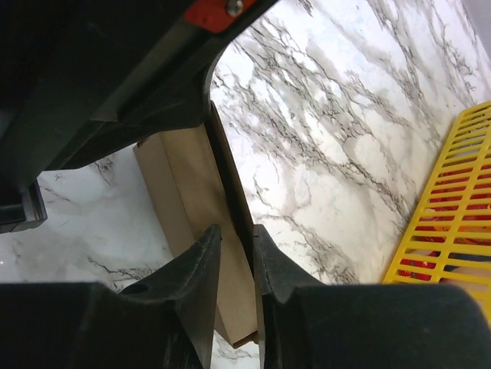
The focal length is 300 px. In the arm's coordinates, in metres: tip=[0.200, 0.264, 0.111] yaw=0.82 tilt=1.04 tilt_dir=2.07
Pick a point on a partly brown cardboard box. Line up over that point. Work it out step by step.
Partly brown cardboard box: at (195, 195)
Where the gripper would land: (224, 225)
Error right in the picture ≈ -0.014 m
Error up in the picture ≈ 0.015 m
Picture right, in the arm's axes = (cos(yaw), sin(yaw)) = (cos(0.82), sin(0.82)) = (0.682, 0.731)
Picture up, in the arm's axes = (-sin(yaw), cos(yaw)) = (-0.731, 0.682)
Move = error right * picture right + error up * picture up = -0.014 * (0.682, 0.731) + 0.015 * (-0.731, 0.682) = (-0.021, 0.000) m
Target = tip + move = (0.200, 0.264) + (-0.021, 0.000) = (0.179, 0.264) m
Distance to move = sqrt((-0.021)^2 + 0.000^2) = 0.021 m
Lined up already (within 0.02 m)? 0.021 >= 0.02, so no
